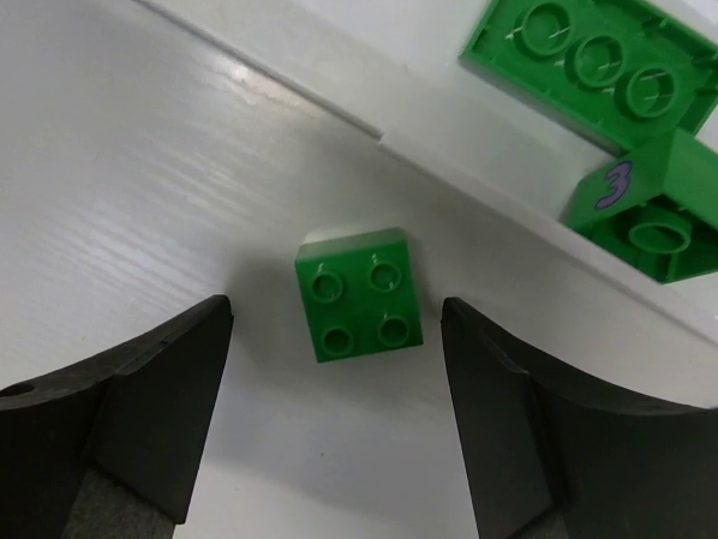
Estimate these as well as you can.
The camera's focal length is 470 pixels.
Scanning the photo from top to bottom, which of the green lego at (x=562, y=31) or the small green plastic brick at (x=357, y=281) would you reach first? The green lego.
In the image, which direction should the small green plastic brick at (x=357, y=281) be nudged to increase its distance from the green lego at (x=562, y=31), left or right? Left.
Measuring in pixels up from the bottom edge of the photo, is the small green plastic brick at (x=357, y=281) at a greater height than the green lego at (x=562, y=31)? No.
If the picture were rotated 270 degrees clockwise, would the green lego at (x=562, y=31) appear above or below the small green plastic brick at (x=357, y=281)? Above.
